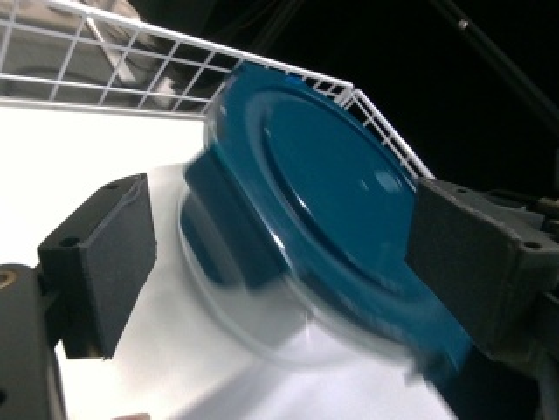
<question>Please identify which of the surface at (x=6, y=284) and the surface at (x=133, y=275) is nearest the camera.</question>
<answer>surface at (x=6, y=284)</answer>
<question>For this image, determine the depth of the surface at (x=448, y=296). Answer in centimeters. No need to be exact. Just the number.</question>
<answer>10</answer>
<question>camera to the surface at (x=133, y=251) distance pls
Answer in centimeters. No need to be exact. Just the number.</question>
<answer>9</answer>
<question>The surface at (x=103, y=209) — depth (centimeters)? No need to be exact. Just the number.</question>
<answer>8</answer>
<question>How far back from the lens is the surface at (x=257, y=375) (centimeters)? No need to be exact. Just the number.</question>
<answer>37</answer>
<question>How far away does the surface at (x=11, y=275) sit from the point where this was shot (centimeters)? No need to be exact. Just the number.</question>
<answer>7</answer>
